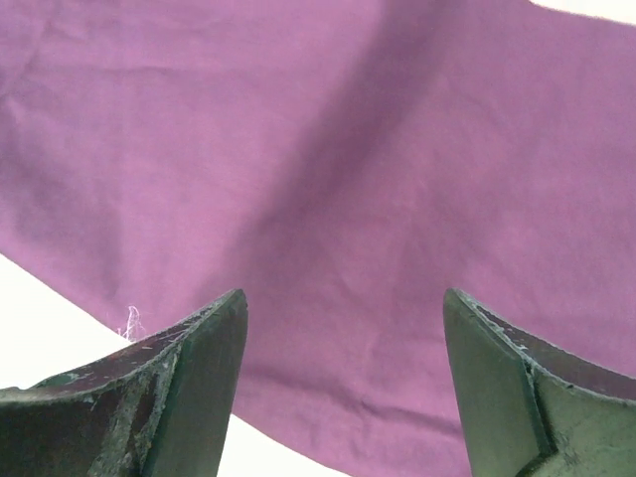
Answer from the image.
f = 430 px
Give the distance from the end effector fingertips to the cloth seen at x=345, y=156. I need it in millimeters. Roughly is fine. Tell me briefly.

Estimated at 173 mm.

